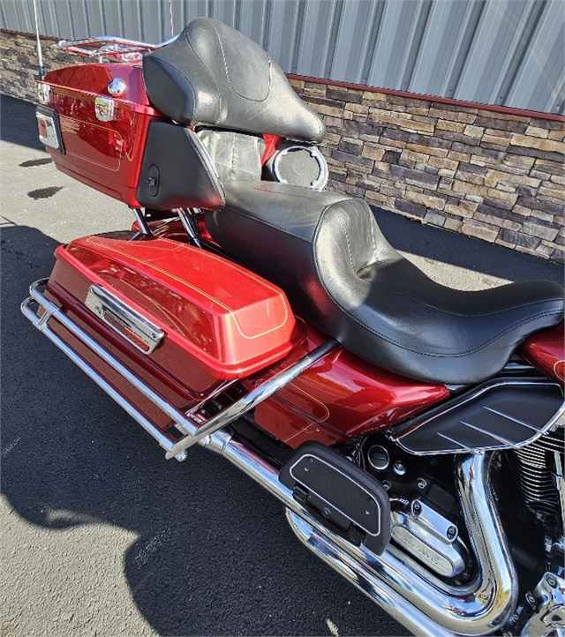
Do you know how wide the chrome engine cover located at (429, 538) is? Tell me briefly.
=> The chrome engine cover located at (429, 538) is approximately 9.6 cm in width.
